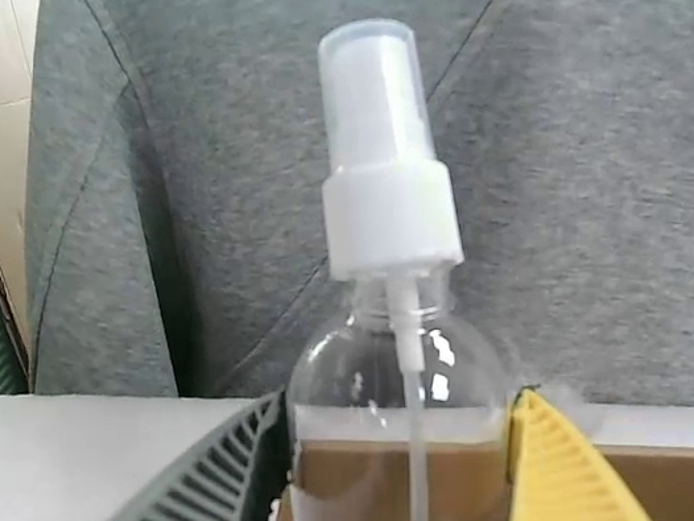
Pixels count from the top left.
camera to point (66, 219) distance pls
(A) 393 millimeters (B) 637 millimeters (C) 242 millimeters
C
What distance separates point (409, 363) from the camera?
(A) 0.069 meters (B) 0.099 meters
B
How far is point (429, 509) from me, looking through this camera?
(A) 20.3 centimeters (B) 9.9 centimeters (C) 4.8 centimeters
B
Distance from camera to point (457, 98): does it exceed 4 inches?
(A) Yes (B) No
A
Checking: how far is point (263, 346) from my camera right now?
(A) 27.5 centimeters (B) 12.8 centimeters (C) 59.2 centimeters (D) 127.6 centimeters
A
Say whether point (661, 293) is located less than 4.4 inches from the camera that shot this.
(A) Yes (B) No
B
